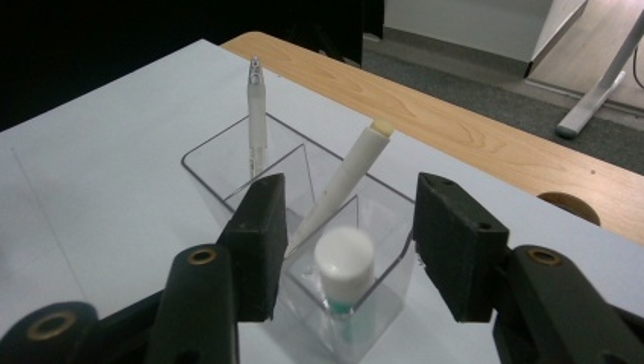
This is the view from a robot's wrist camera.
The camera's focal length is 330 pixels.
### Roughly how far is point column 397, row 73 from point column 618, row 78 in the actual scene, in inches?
34.3 in

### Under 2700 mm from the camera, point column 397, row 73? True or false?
True

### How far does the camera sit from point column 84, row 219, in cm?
30.2 cm

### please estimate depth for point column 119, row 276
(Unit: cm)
25.7 cm

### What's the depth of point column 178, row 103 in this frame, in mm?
414 mm

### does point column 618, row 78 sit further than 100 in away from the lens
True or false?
False

